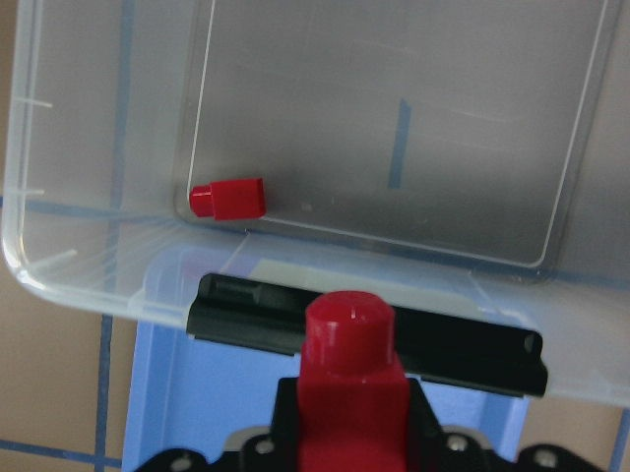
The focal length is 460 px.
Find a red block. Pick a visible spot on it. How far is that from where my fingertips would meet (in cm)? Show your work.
Where the fingertips would meet: pixel (352, 401), depth ≈ 16.0 cm
Red block: pixel (223, 201), depth ≈ 35.6 cm
Ahead = object depth - fingertip depth = 35.6 - 16.0 = 19.6 cm
Right of the fingertips ≈ -8.6 cm
Down from the fingertips ≈ -8.6 cm
Total distance = √(ahead² + right² + down²) = √(19.6² + (-8.6)² + (-8.6)²) = 23.1 cm
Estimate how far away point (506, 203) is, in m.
0.382
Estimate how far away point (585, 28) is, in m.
0.359
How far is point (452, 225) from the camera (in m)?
0.386
